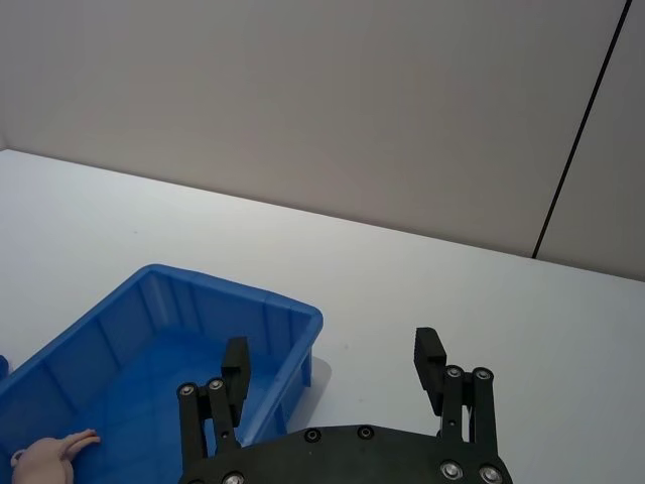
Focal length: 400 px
The spot at 489,240 is how far from the camera, in cm? 53.8 cm
Which object has the greater depth, the spot at 178,451 or the spot at 59,198? the spot at 59,198
please estimate depth for the spot at 480,286
Report lengths in cm. 45.5 cm
What's the distance from my viewpoint to the spot at 81,79, in cm? 62.9 cm
How far away from the viewer does the spot at 482,421 sit, in cm? 13.1 cm
